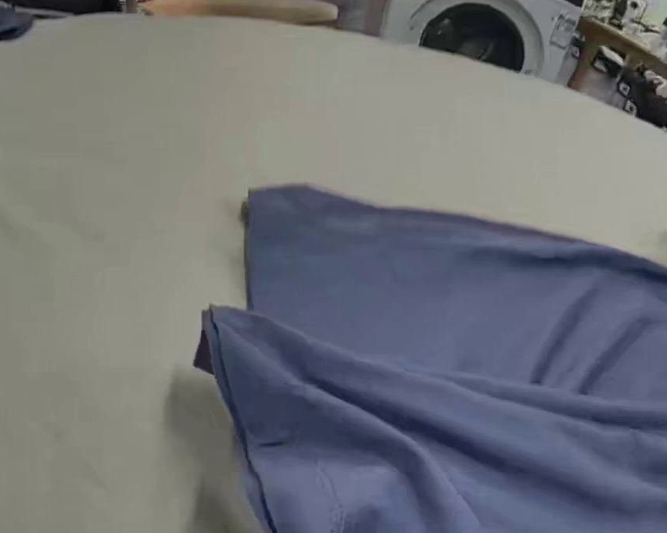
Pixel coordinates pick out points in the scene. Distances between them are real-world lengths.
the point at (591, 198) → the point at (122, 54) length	64cm
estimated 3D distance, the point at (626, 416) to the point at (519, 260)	14cm
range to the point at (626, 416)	24cm
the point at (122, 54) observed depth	56cm
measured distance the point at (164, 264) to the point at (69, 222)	9cm
